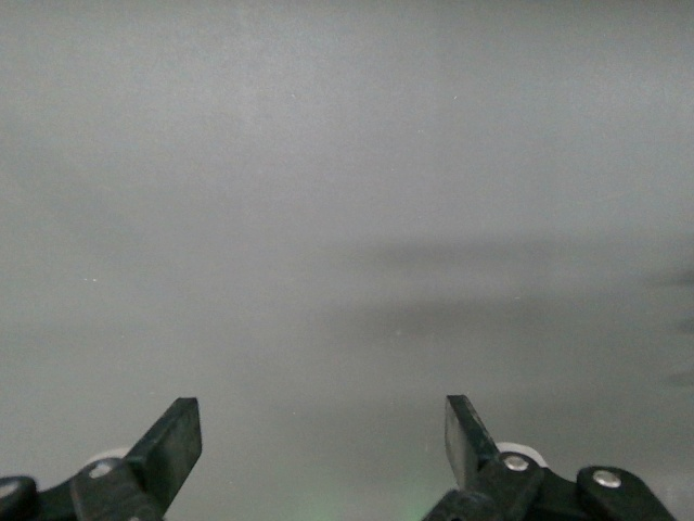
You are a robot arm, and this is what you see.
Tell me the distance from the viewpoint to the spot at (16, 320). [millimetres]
540 millimetres
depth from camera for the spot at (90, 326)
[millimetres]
543 millimetres
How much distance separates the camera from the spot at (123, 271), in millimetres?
523 millimetres
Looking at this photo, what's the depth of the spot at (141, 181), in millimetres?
493 millimetres
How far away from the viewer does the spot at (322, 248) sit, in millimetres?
516 millimetres
